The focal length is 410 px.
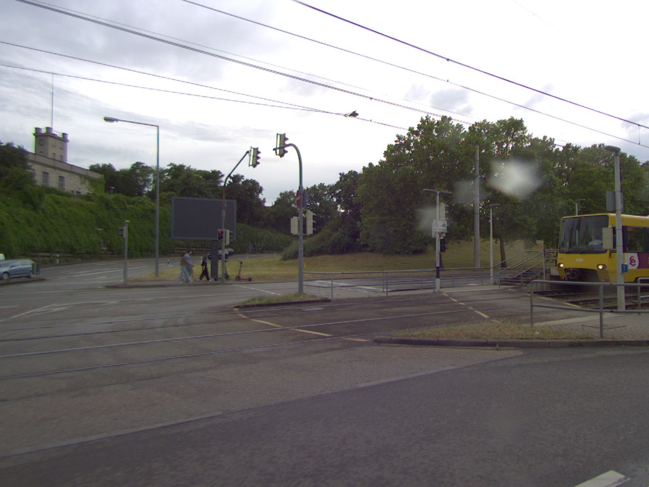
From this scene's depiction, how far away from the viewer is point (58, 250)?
52616mm

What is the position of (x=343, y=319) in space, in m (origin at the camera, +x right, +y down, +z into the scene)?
(0.44, 1.61, 8.95)

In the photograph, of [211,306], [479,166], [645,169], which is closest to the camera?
[211,306]

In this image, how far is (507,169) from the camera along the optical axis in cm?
4638

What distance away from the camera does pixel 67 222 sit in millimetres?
56486

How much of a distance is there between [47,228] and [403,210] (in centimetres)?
4227

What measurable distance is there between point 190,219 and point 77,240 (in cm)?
3705

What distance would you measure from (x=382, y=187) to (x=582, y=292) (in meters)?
33.2

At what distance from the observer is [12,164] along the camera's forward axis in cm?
5690

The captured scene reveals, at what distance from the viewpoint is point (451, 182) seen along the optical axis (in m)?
39.1

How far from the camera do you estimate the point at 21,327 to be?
343 inches

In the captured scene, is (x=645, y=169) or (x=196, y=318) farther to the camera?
(x=645, y=169)

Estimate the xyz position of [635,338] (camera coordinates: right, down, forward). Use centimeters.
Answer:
(516, 152, 635)

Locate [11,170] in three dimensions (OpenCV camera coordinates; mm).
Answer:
(-36174, -8102, 50288)

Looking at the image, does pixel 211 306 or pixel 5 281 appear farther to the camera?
pixel 5 281

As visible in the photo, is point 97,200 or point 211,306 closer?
point 211,306

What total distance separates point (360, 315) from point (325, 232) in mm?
56304

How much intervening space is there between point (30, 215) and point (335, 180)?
44654mm

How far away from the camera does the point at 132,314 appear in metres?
10.3

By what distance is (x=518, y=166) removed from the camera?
4566 centimetres

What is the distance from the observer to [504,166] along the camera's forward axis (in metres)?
49.7

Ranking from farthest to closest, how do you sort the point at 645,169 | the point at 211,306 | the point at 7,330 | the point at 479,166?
the point at 645,169 → the point at 479,166 → the point at 211,306 → the point at 7,330

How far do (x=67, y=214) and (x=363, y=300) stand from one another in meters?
56.9
